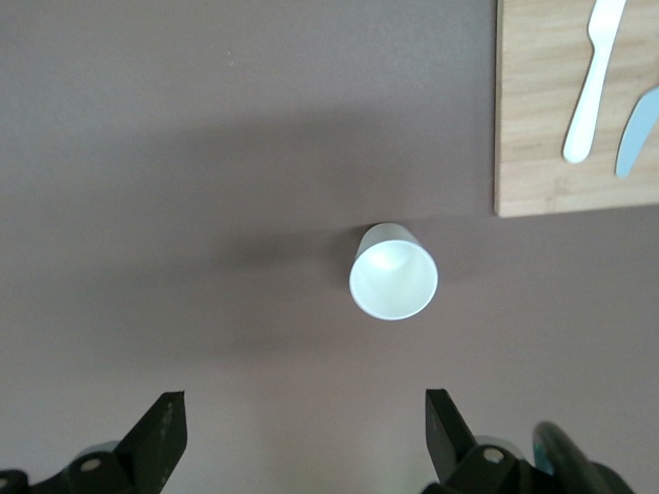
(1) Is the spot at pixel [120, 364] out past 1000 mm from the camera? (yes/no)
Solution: no
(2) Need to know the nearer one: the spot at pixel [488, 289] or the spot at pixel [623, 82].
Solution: spot at pixel [623, 82]
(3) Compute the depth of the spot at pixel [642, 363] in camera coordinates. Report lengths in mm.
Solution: 460
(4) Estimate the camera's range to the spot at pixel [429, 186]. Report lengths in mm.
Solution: 403
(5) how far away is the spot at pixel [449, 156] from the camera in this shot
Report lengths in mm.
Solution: 391
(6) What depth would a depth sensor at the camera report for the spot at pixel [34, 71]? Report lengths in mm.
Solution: 385
